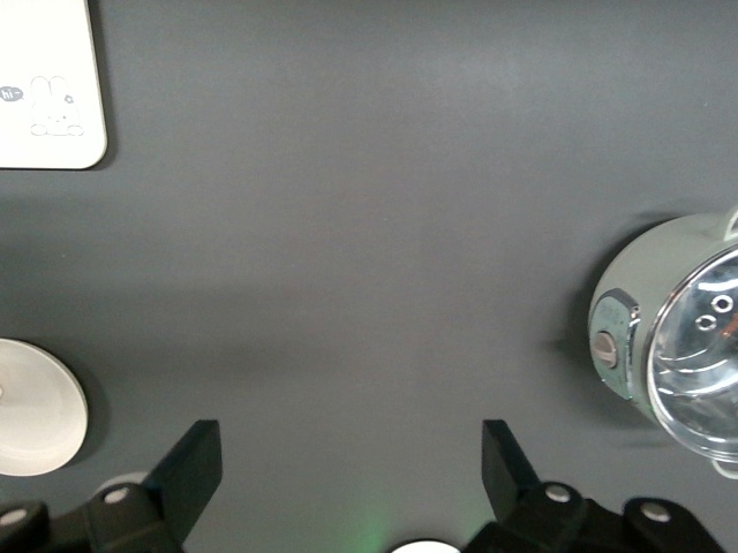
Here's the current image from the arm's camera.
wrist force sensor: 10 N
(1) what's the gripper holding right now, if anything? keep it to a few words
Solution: nothing, it's empty
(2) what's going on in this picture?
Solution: a black two-fingered gripper is over a plain grey surface, with a pale green pot with a clear lid on the right and some white items on the left and at the bottom edge.
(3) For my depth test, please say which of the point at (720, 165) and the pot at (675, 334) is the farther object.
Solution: point at (720, 165)
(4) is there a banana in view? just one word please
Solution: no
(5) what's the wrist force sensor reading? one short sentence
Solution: the wrist force sensor reads 10 N.
